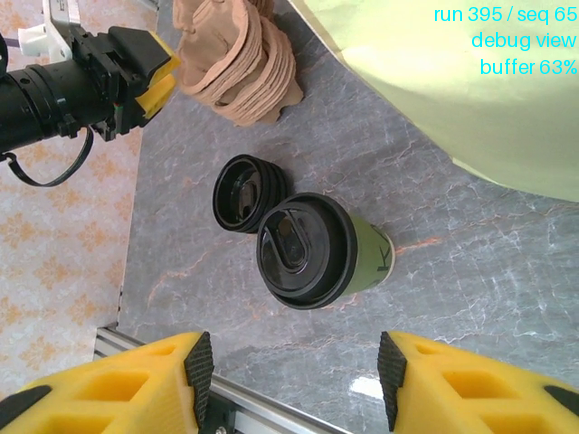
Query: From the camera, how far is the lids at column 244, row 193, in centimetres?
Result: Close to 42.2cm.
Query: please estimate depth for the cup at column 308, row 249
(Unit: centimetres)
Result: Depth: 25.6cm.
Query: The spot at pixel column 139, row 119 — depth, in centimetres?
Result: That's 36.4cm.
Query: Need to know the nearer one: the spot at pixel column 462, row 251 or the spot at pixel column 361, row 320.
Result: The spot at pixel column 462, row 251 is the nearer one.
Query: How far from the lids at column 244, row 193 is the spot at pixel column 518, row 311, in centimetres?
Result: 29.4cm or so.
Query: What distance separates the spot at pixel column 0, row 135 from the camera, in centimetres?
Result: 26.7cm from the camera.
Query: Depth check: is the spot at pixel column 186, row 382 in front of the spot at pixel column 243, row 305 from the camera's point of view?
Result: Yes.
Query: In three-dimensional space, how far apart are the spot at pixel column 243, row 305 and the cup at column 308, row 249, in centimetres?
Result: Roughly 23.2cm in a straight line.
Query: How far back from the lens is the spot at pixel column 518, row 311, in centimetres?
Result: About 26.9cm from the camera.
